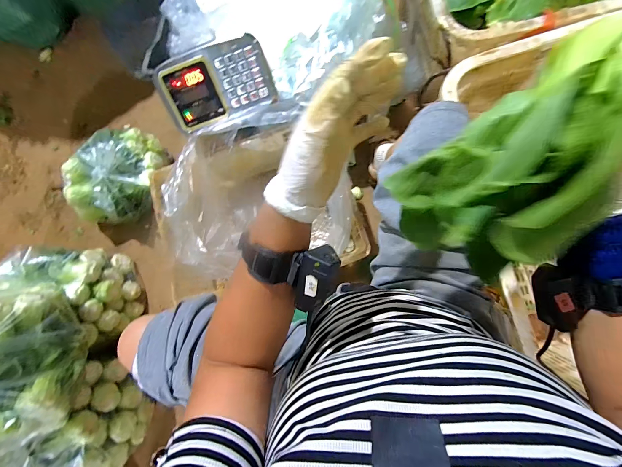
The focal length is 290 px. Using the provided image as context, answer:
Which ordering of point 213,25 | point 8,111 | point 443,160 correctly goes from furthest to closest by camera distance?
point 8,111
point 213,25
point 443,160

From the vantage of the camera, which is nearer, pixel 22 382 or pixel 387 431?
pixel 387 431

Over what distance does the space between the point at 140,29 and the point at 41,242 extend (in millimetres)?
838

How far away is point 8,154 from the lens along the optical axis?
1.098 m

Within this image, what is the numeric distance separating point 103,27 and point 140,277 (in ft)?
2.894

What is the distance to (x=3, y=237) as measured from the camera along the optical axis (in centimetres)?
107.9

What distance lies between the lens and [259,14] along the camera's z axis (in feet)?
2.643

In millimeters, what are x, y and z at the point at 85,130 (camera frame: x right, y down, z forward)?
(-852, -390, 1094)

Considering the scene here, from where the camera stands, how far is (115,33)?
1030 millimetres

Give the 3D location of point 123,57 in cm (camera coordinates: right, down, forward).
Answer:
(-71.3, -67.1, 110.1)

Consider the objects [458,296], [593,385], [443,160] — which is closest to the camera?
[443,160]

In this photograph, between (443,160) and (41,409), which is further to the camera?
(41,409)

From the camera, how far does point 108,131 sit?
87.6cm

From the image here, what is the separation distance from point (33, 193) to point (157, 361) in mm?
1074

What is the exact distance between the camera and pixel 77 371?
2.220 ft

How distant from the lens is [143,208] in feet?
3.028

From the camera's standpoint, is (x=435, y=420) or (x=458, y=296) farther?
(x=458, y=296)

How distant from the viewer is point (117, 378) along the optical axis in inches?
32.45

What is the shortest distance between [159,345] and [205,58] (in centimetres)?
55.1

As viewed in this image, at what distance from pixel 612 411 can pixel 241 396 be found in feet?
1.181

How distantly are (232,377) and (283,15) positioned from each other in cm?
91.5

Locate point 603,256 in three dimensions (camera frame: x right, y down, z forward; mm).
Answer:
(280, 22, 277)

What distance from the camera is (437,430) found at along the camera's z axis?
203 millimetres
